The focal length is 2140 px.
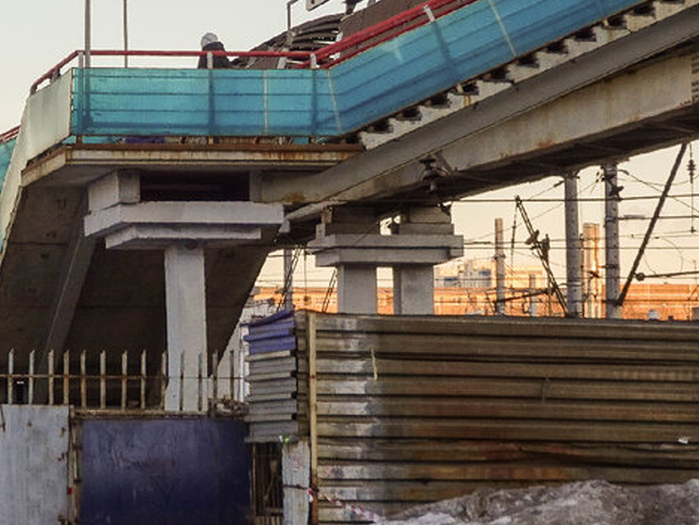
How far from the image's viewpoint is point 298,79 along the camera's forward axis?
3161 centimetres

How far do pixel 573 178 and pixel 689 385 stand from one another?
24.0 metres

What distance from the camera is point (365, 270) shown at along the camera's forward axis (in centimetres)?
4259

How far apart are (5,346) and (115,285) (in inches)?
83.2

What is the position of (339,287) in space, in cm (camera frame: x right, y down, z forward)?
(-21, 48, 4234)

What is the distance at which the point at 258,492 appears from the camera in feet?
80.1

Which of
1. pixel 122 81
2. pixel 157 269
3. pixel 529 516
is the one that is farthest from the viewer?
pixel 157 269

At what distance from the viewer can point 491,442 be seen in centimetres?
2241

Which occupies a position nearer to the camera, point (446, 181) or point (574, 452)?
point (574, 452)

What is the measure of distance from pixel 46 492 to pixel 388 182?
1294cm

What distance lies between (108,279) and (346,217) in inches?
256

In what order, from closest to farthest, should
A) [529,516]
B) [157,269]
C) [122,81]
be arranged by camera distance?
[529,516], [122,81], [157,269]

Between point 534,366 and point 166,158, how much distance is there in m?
9.98

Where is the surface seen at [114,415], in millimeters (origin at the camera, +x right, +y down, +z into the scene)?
(-2688, 1746, 24392)

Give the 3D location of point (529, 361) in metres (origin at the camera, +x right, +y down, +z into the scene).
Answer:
(1.86, 1.02, 22.33)

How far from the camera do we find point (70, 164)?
99.7ft

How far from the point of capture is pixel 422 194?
125ft

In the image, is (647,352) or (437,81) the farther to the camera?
(437,81)

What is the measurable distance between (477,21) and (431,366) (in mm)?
9945

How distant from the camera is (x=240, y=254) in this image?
3568cm

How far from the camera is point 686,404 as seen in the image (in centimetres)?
2276

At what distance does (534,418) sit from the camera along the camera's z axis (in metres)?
22.5
